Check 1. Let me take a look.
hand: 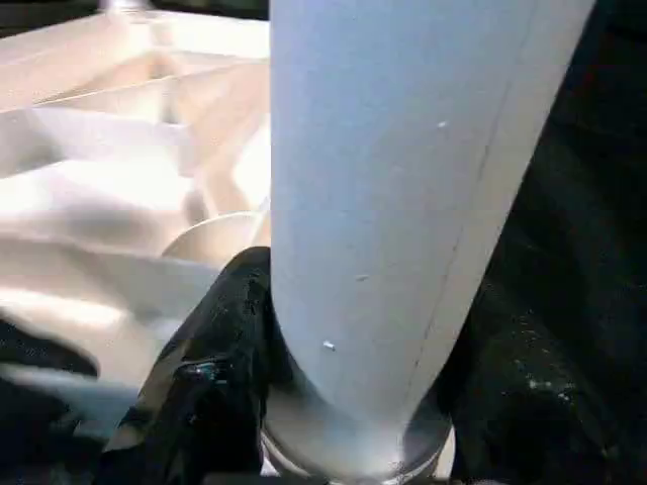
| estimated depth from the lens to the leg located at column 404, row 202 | 5.4 cm. |
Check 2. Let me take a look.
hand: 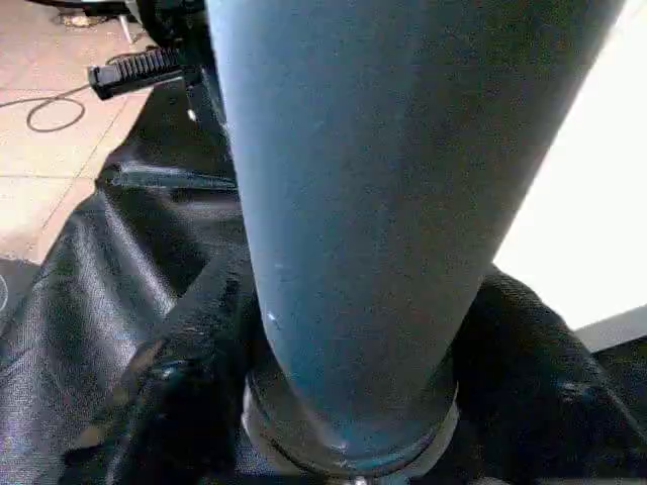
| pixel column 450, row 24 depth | 3.4 cm. |
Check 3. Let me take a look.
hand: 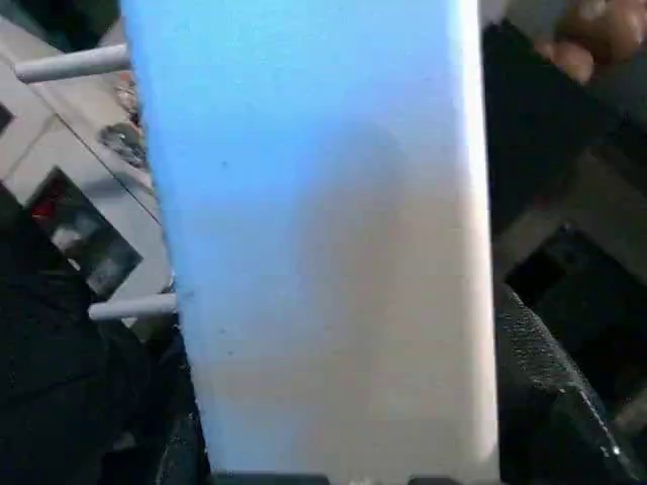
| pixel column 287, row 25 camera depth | 5.1 cm. |
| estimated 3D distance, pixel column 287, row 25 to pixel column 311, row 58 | 0.5 cm. |
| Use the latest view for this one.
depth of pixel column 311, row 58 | 5.1 cm. |
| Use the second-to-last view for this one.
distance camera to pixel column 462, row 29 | 3.4 cm. |
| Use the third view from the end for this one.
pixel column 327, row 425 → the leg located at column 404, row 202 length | 5.5 cm. |
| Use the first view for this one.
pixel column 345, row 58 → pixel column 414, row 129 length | 1.2 cm. |
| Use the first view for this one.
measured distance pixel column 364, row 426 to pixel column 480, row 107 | 6.6 cm. |
